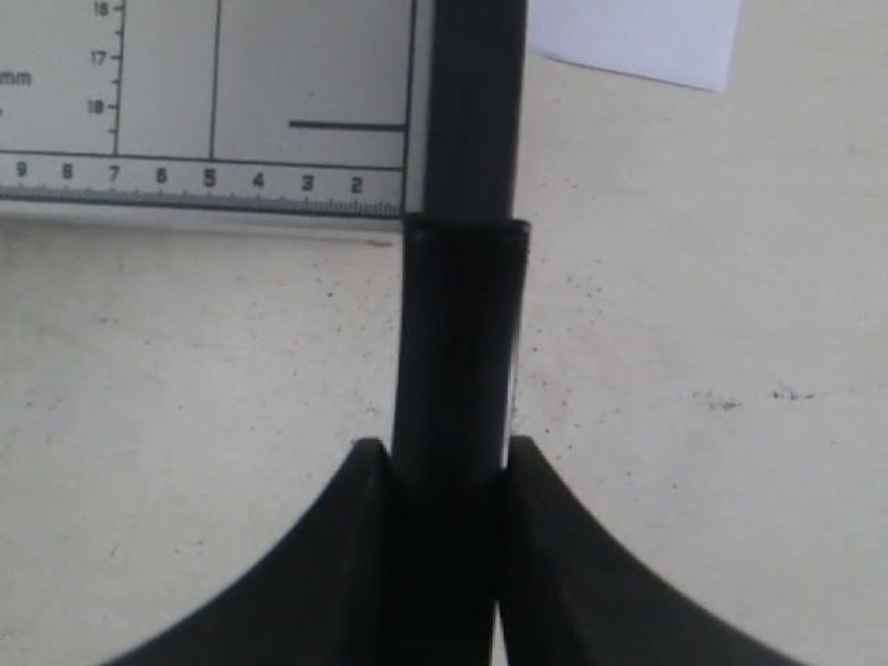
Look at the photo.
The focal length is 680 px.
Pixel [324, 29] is 4 cm above the tabletop.
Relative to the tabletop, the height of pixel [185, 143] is 4 cm.
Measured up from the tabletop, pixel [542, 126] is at 0 cm.
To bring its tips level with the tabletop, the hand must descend 5 cm.
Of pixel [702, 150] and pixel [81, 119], pixel [702, 150] is lower.
